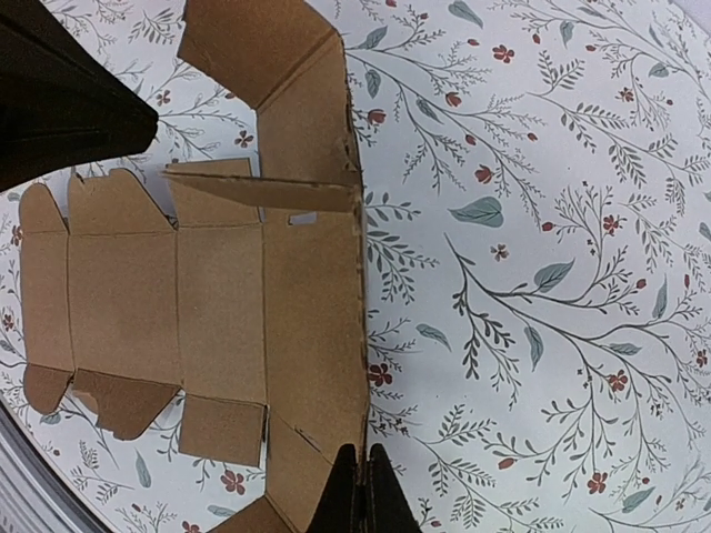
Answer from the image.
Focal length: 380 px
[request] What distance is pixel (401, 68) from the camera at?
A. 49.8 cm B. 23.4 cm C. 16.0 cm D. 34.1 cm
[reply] B
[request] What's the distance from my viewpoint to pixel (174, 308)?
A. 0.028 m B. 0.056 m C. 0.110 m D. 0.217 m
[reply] D
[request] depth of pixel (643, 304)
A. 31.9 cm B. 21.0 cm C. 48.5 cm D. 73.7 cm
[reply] B
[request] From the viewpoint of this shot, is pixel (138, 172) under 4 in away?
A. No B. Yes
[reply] A
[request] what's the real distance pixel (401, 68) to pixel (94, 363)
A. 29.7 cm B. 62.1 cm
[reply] A
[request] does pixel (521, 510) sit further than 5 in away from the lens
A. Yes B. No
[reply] A
